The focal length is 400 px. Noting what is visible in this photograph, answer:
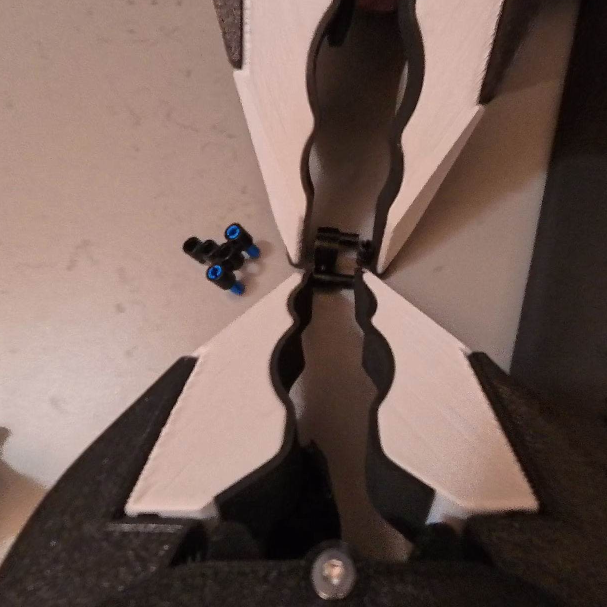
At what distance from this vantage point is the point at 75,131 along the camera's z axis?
17.9cm

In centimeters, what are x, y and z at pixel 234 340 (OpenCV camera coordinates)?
(-1.6, 0.9, 10.0)

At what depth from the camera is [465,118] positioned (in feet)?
0.387

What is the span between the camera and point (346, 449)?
13.9cm

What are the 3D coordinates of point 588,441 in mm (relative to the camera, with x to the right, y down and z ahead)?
(90, 44, 118)

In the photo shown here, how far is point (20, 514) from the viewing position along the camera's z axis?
0.139 metres

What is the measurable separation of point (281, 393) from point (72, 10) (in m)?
0.212

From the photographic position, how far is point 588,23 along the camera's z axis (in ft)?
0.569

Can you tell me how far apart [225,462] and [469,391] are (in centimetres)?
5.0

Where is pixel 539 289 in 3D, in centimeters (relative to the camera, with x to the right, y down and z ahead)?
(8.7, -0.5, 14.1)

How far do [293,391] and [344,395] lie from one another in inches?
0.73

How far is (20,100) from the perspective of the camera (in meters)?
0.183

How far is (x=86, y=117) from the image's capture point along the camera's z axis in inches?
7.10

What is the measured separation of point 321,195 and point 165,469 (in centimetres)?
12.5

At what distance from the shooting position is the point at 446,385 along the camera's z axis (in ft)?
0.273

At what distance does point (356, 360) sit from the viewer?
0.484 feet

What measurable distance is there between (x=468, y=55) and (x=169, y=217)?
0.391 ft
